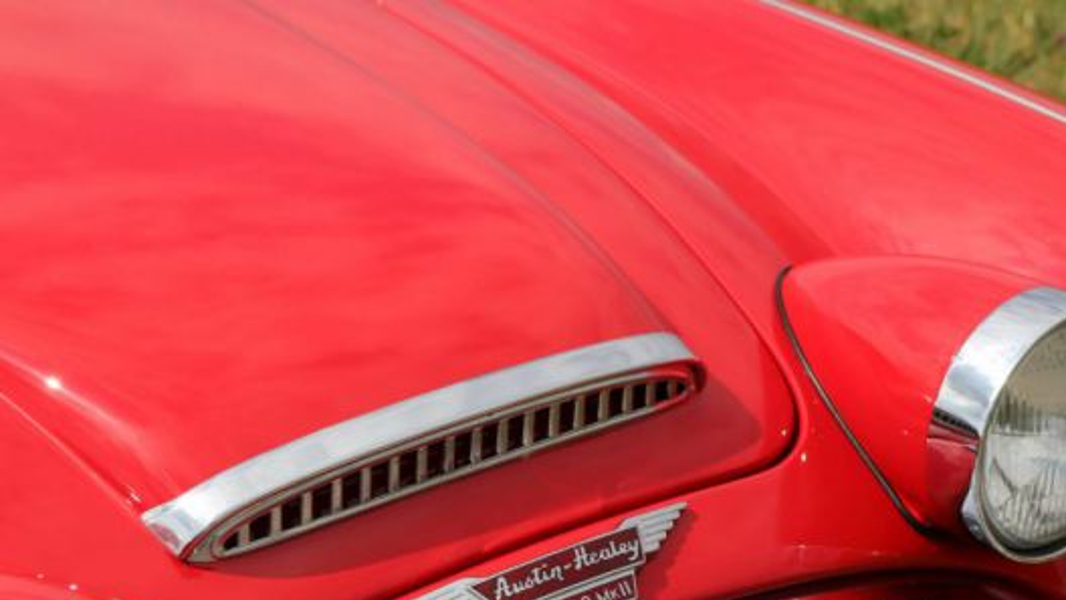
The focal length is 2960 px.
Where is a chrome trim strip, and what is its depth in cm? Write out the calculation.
Position in the image: (394, 433)
Opposite edges: (144, 522), (673, 336)
Size in the image = √((673 − 144)² + (522 − 336)²) = 561 px
Physical size ≈ 33.9 cm
Depth = focal length × physical size / size in the image = 2960 × 33.9 / 561 = 178.9 cm
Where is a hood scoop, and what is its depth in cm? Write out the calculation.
Position in the image: (427, 443)
Opposite edges: (156, 532), (693, 354)
Size in the image = √((693 − 156)² + (532 − 354)²) = 566 px
Physical size ≈ 34.7 cm
Depth = focal length × physical size / size in the image = 2960 × 34.7 / 566 = 181.5 cm
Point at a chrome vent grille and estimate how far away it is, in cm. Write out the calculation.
Position in the image: (457, 457)
Opposite edges: (210, 550), (691, 376)
Size in the image = √((691 − 210)² + (550 − 376)²) = 512 px
Physical size ≈ 31.7 cm
Depth = focal length × physical size / size in the image = 2960 × 31.7 / 512 = 183.3 cm
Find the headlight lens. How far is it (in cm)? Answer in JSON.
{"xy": [1060, 435], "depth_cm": 195.0}
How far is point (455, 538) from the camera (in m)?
1.817
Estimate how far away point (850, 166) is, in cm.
226.0
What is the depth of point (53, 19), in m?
2.128
